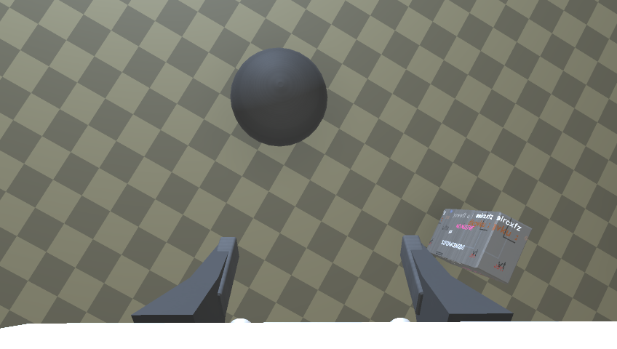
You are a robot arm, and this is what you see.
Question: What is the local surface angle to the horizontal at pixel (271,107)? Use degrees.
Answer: 25 degrees

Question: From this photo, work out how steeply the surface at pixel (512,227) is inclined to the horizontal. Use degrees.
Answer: 0 degrees

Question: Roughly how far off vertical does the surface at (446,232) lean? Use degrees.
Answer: 0 degrees

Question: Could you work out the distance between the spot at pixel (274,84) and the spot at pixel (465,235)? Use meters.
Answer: 0.160 m

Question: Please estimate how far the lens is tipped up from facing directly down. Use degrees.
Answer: 7 degrees

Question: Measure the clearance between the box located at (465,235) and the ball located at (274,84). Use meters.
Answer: 0.121 m

